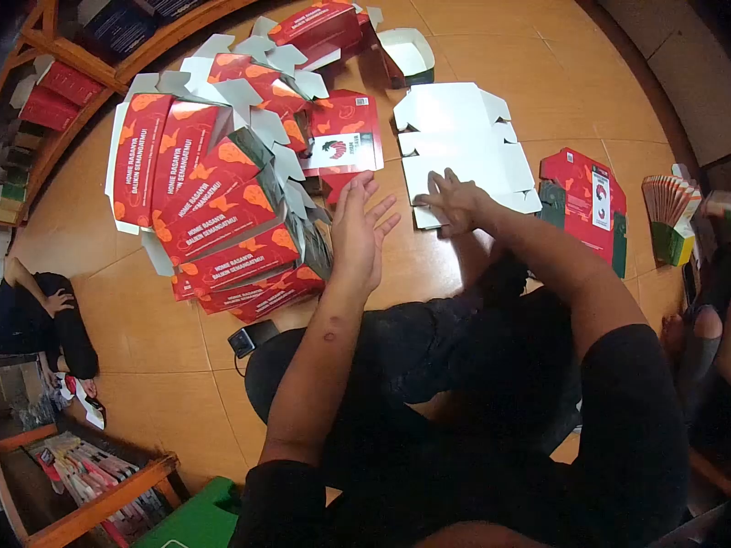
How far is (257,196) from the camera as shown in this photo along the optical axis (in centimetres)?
30.2

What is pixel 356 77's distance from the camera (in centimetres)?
61.0

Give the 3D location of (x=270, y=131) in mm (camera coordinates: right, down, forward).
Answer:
(-136, -207, 352)

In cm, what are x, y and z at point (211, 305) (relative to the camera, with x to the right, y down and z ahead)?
(-24.8, 5.0, 40.2)

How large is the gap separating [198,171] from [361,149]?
319mm

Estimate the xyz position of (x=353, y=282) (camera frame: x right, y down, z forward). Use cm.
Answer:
(-1.2, 0.9, 30.3)

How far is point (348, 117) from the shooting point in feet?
1.611

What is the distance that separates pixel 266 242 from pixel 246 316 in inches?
6.74

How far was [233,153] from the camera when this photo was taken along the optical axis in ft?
0.879

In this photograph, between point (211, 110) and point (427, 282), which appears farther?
point (427, 282)

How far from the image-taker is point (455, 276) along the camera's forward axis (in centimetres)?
57.0

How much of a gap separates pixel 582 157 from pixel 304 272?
727 millimetres

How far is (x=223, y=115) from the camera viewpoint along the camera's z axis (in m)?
0.307

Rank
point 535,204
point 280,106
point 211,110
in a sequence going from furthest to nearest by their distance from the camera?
1. point 535,204
2. point 280,106
3. point 211,110

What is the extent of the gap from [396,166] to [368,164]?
4.44 inches

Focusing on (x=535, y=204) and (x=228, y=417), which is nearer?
(x=535, y=204)

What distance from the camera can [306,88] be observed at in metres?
0.425

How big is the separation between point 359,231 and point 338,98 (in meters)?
0.372

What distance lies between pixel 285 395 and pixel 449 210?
0.413 meters

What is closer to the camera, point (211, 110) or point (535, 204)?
point (211, 110)

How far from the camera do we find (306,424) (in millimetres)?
302

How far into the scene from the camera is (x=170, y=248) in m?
0.313

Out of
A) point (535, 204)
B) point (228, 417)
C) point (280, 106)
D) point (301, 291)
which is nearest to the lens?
point (280, 106)
